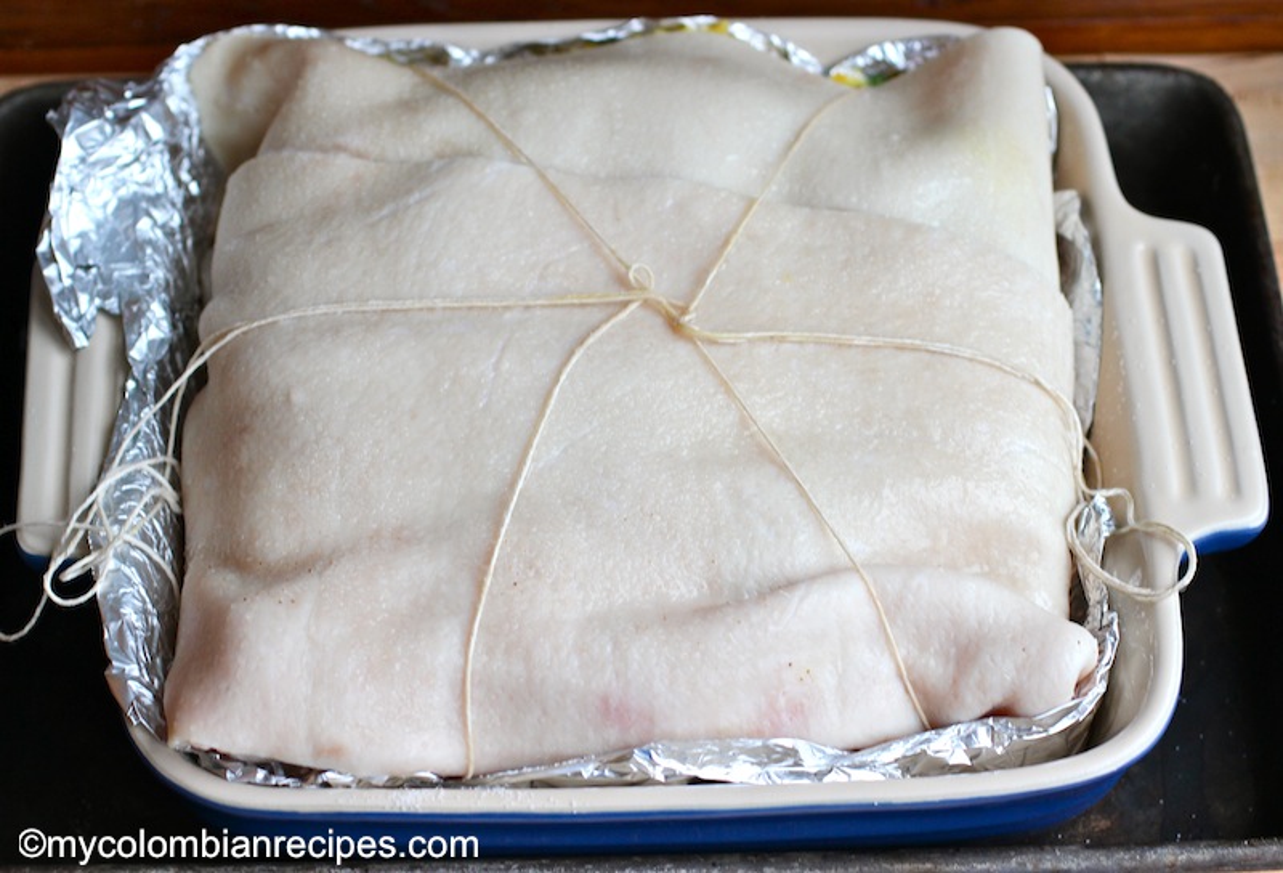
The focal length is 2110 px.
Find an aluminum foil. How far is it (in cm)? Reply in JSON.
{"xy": [157, 297], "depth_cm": 52.7}
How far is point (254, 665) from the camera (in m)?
0.458
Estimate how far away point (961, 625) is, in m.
0.459
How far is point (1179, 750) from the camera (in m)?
0.518
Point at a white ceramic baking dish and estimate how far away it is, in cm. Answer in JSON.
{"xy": [1136, 443], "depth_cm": 50.0}
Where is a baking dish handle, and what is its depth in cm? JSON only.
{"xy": [1176, 384], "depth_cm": 50.8}
